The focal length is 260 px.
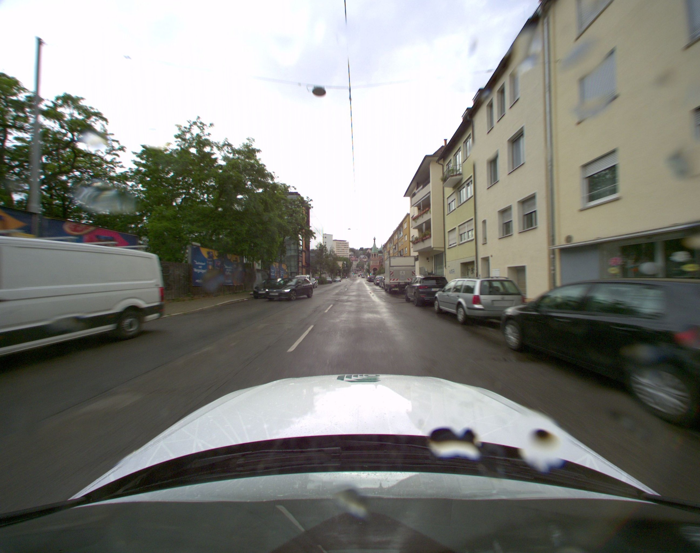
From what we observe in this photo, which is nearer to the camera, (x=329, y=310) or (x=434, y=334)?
(x=434, y=334)

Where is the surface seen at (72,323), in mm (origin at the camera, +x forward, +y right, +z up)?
(5295, -5706, -965)

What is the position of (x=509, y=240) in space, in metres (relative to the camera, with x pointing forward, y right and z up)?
(13.21, 7.81, 1.72)

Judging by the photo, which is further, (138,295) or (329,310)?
(329,310)

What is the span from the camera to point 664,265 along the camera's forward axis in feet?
23.8

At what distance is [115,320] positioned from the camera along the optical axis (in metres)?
6.19

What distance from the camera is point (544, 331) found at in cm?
444

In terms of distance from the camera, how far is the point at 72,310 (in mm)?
5301

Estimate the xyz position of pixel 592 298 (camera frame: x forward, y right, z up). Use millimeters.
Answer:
(3709, 3368, -328)

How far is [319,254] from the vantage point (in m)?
54.4

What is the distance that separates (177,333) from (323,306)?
679cm

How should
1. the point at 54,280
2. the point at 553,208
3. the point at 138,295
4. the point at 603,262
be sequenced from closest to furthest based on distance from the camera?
the point at 54,280
the point at 138,295
the point at 603,262
the point at 553,208

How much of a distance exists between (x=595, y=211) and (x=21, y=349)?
1470 centimetres

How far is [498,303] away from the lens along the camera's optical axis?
7.37 m

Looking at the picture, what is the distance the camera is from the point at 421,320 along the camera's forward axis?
8.89m

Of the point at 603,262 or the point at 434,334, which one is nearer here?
the point at 434,334

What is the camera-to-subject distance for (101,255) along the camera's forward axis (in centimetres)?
605

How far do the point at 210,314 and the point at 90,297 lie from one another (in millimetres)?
5437

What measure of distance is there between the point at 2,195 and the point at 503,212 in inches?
1335

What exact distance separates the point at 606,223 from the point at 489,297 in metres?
4.81

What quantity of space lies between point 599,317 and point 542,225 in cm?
918

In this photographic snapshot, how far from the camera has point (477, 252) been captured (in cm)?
1674

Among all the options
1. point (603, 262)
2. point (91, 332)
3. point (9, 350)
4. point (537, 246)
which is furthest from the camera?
point (537, 246)
